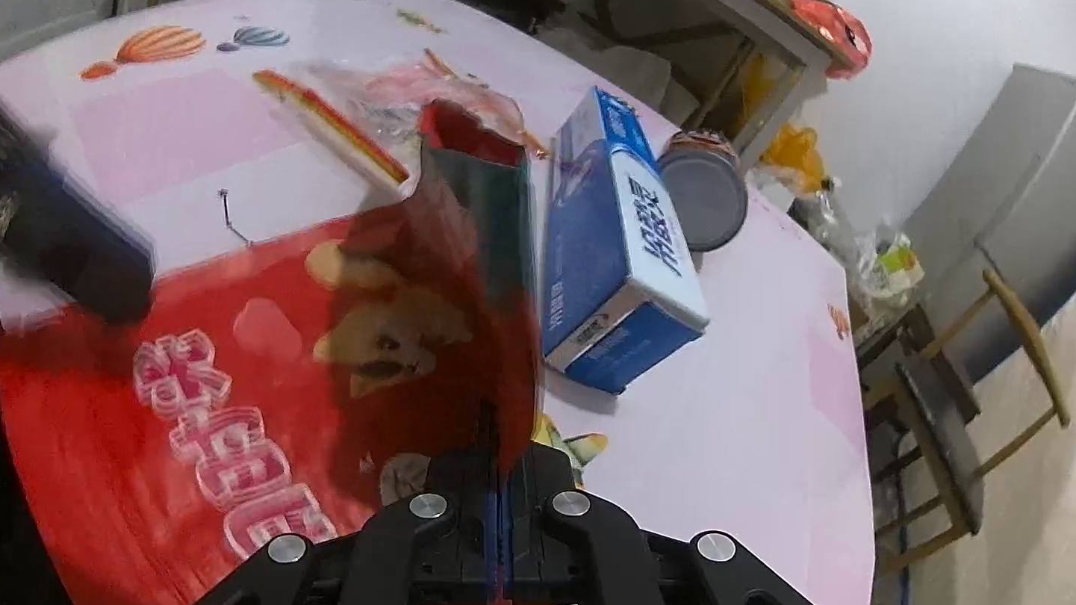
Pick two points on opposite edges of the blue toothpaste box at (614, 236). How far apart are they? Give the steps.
Physical size ≈ 5.6 cm
Endpoints: (544, 261), (675, 216)
Apparent size = sqrt((675 - 544)^2 + (261 - 216)^2) = 139 px
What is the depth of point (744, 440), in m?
0.183
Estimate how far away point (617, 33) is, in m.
1.501
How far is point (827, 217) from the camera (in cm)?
134.5
